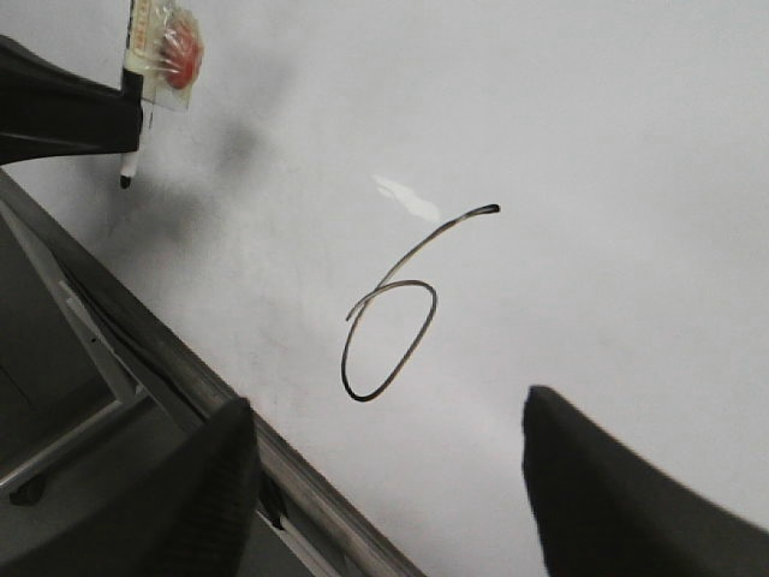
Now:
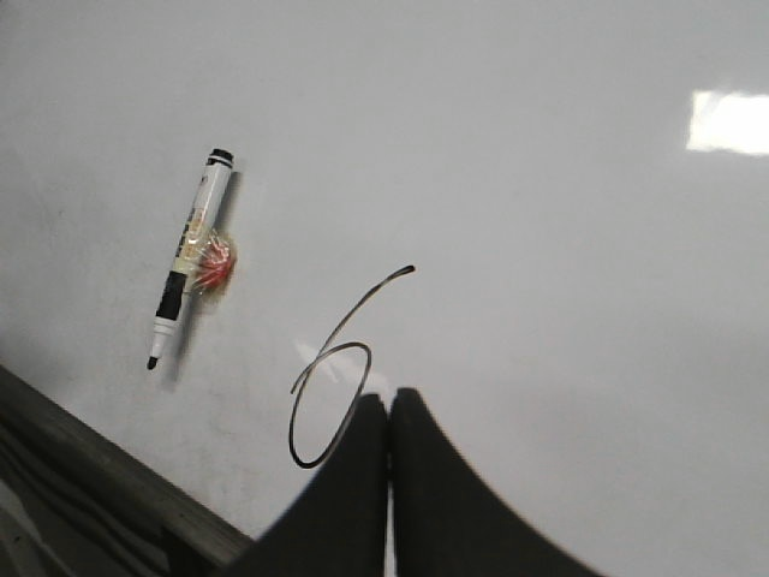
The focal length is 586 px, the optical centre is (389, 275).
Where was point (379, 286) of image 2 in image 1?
[454, 222]
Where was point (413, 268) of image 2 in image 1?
[498, 208]
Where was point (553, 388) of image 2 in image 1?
[647, 387]
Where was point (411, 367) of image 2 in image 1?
[481, 323]
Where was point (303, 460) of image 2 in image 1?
[356, 393]
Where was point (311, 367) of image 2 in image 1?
[369, 297]
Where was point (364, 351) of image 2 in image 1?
[429, 293]
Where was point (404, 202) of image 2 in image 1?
[496, 119]
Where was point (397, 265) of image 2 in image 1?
[478, 200]
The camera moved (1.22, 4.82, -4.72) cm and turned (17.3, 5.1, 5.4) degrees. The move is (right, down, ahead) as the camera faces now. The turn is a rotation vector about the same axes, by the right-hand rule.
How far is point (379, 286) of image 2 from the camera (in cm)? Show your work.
Match in image 1: (454, 222)
Lens distortion: small
Without the rotation = (454, 222) rotated by (-17.3, -5.1, -5.4) degrees = (405, 397)
Parallax in y = 397 − 286 = 111 px
Pixels from centre = 397 − 275 = 122 px
Depth = (focal length × move down − pixels from centre × move ahead) ÷ parallax = (586 × 4.82 − 122 × (-4.72)) ÷ 111 = (2824.52 − (-575.84)) ÷ 111 = 3400.36 ÷ 111 = 30.6 cm
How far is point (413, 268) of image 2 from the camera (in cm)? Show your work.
Match in image 1: (498, 208)
Lens distortion: small
Without the rotation = (498, 208) rotated by (-17.3, -5.1, -5.4) degrees = (447, 379)
Parallax in y = 379 − 268 = 111 px
Pixels from centre = 379 − 275 = 104 px
Depth = (focal length × move down − pixels from centre × move ahead) ÷ parallax = (586 × 4.82 − 104 × (-4.72)) ÷ 111 = (2824.52 − (-490.88)) ÷ 111 = 3315.4 ÷ 111 = 29.9 cm
